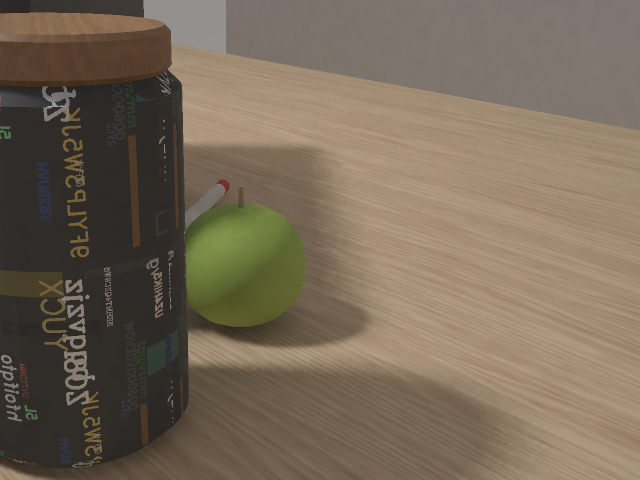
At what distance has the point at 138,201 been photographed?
265 mm

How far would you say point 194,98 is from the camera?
3.128 ft

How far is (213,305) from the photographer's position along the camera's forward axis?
374 mm

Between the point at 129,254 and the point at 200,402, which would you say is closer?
the point at 129,254

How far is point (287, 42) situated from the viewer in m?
4.79

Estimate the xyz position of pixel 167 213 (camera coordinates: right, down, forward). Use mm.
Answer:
(-51, -9, 278)

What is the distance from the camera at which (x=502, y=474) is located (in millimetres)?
294

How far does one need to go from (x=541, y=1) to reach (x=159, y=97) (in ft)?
10.40

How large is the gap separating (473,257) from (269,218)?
164 millimetres

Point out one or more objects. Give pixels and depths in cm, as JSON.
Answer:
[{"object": "pen", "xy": [206, 201], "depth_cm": 55.6}]

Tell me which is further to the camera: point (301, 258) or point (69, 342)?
point (301, 258)

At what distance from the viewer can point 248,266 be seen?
1.204ft

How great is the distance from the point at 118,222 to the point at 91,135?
0.096 feet

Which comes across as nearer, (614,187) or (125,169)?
(125,169)

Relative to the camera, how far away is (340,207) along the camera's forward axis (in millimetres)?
582

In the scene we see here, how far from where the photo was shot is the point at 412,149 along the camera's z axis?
2.470ft

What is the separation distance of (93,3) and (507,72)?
3.11 m

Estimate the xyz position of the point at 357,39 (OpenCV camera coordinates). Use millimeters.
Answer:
(189, -1013, 4218)
